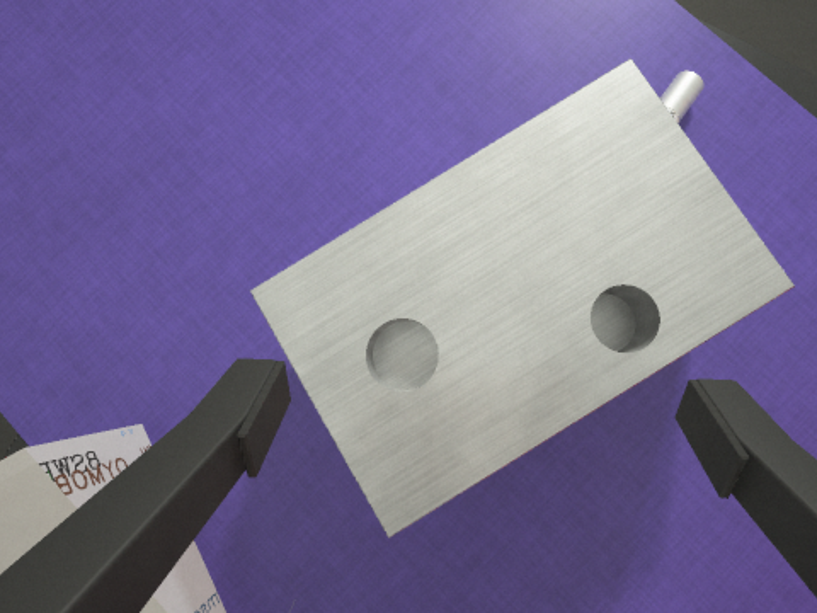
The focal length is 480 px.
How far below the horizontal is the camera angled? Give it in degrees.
80°
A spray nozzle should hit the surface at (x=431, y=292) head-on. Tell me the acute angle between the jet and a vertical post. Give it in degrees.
0°
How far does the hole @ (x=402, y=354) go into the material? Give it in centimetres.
1.2cm
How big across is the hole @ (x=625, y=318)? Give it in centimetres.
2.3cm
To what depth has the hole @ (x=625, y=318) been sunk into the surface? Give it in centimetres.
2.4cm
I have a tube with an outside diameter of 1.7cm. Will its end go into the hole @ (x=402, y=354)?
Yes
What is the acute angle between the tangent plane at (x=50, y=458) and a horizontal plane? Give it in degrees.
90°
